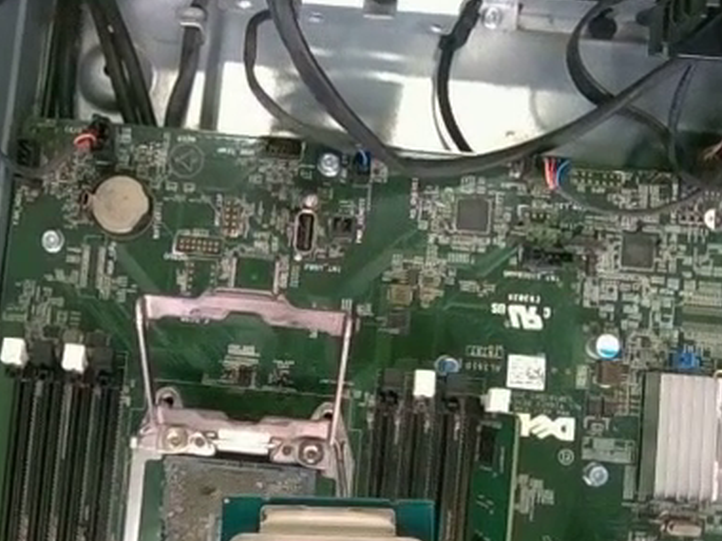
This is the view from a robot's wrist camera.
**Question:** Estimate, in the real 3D scene, the distance from the cpu cover @ x=244, y=312 to the silver heat sink @ x=713, y=437. (Unit: meters) Just the number.
**Answer:** 0.162

**Question:** The surface at x=297, y=507 from the surface at x=278, y=435, distance, in meters? Just the number.
**Answer:** 0.088

**Question:** Identify whichever of the surface at x=297, y=507 and the cpu cover @ x=244, y=312 lies farther from the camera.
**Answer:** cpu cover @ x=244, y=312

**Question:** Let me know the depth of the silver heat sink @ x=713, y=437. (Unit: meters) Just the number.
**Answer:** 0.259

**Question:** From where this photo was taken, how far away is the surface at x=648, y=316, in meters? Just the number.
**Answer:** 0.271

